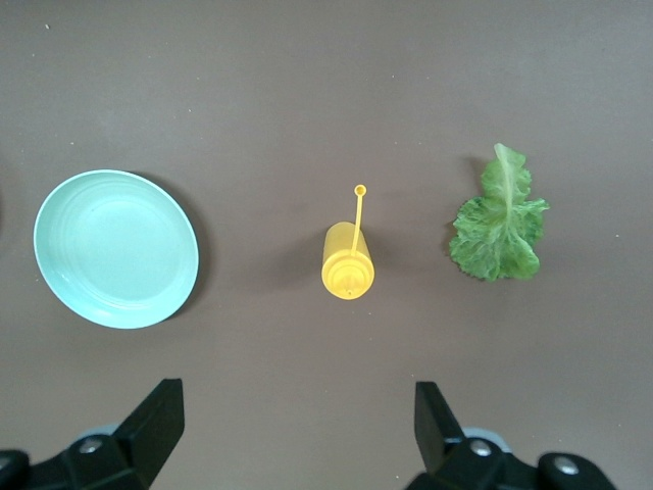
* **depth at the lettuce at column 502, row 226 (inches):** 18.4
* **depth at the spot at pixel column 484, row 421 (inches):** 21.9
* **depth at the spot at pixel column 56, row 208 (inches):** 18.4
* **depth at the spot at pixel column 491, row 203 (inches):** 18.5
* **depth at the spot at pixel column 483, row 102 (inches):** 17.8
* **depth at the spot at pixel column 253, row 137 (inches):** 18.3
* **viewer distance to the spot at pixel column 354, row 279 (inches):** 13.6
